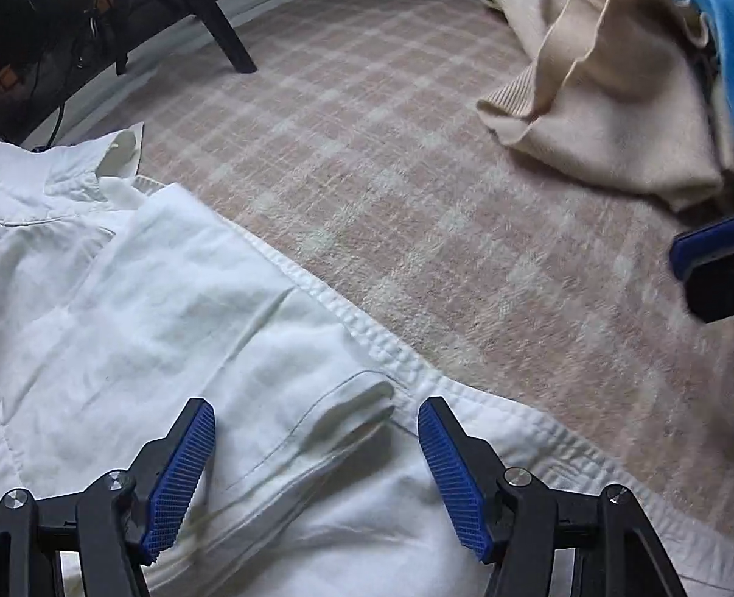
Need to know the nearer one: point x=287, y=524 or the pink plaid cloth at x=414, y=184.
point x=287, y=524
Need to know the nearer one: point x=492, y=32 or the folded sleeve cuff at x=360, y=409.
the folded sleeve cuff at x=360, y=409
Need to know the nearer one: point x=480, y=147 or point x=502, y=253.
point x=502, y=253
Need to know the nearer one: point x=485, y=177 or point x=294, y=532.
point x=294, y=532
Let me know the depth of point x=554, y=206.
7.9 in
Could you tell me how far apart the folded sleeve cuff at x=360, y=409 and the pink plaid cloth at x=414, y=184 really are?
5.6 in
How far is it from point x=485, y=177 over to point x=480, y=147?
1.1 in
